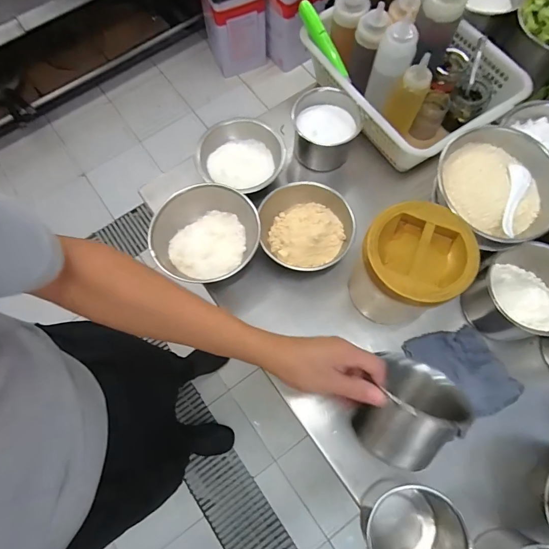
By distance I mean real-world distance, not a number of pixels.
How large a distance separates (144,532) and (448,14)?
1.576 metres

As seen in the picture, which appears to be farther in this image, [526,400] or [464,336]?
[526,400]

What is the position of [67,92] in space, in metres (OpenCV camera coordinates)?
(-0.920, -0.806, 1.632)

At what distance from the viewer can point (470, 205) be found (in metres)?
0.517

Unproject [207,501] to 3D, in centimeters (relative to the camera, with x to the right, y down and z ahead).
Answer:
(-23.3, 79.2, 122.1)

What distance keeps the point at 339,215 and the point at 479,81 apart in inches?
12.89

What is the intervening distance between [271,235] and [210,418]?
3.044 ft

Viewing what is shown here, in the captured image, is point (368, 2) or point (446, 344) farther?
point (368, 2)

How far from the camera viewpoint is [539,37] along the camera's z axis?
0.658 m

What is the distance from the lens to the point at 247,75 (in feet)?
5.807

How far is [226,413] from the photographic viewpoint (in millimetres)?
1307

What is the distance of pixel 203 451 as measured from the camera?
4.117 ft

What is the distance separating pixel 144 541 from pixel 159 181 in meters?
1.209

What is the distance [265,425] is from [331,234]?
923 mm

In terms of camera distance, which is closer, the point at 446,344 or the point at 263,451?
the point at 446,344

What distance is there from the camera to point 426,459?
39.2cm

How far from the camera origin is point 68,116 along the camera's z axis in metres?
1.683

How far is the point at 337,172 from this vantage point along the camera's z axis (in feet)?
2.333

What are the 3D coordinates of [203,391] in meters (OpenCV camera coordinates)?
(-0.264, 0.436, 1.327)

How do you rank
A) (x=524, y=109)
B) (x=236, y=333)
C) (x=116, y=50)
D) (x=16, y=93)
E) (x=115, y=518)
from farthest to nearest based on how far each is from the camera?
(x=116, y=50) → (x=16, y=93) → (x=524, y=109) → (x=115, y=518) → (x=236, y=333)

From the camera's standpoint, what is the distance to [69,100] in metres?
1.658

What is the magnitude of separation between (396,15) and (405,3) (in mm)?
38

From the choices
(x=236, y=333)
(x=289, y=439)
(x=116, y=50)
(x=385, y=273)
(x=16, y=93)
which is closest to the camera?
(x=236, y=333)
